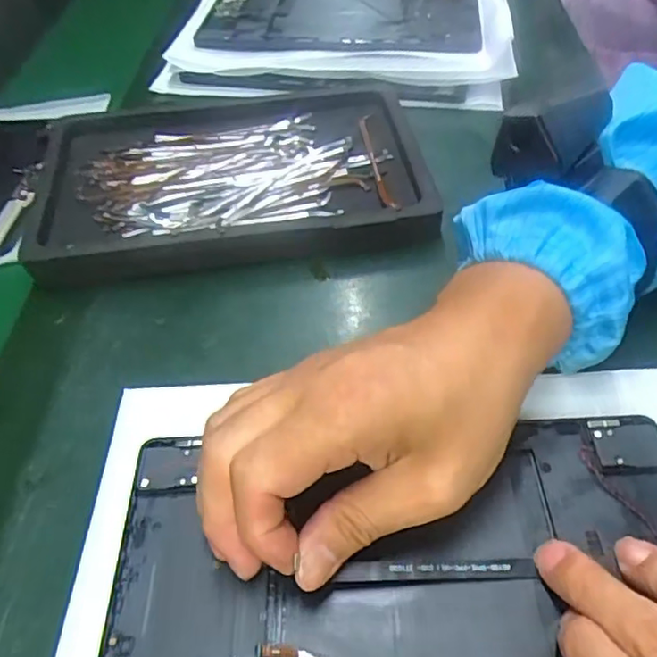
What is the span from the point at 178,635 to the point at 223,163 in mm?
277

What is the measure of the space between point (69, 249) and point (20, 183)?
5.26 inches

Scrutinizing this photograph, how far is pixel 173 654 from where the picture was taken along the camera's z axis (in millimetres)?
219

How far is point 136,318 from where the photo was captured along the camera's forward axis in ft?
1.077

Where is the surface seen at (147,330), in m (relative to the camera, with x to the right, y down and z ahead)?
(-0.100, 0.001, 0.324)

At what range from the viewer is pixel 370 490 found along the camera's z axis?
0.218 m

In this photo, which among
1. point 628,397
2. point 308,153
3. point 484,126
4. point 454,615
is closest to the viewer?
point 454,615

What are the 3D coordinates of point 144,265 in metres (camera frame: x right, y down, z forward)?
(-0.106, -0.036, 0.336)

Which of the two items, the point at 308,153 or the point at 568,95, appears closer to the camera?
the point at 308,153

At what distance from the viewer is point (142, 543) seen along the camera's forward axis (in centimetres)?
24.6

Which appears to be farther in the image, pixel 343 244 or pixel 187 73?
pixel 187 73

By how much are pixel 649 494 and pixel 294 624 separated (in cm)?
15.8

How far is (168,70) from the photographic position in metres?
0.471

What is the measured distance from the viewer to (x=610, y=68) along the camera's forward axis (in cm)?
83.3

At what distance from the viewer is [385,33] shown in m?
0.483

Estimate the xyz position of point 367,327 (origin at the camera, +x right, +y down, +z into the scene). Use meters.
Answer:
(0.021, -0.001, 0.320)

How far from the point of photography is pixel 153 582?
0.772 ft

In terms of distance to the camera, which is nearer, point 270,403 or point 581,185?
point 270,403

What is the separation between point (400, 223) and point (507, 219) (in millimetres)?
89

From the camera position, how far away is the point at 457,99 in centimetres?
45.3

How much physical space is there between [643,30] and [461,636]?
0.883m

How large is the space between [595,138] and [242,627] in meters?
0.271

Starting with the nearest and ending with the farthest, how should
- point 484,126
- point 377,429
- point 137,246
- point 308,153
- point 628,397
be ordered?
1. point 377,429
2. point 628,397
3. point 137,246
4. point 308,153
5. point 484,126
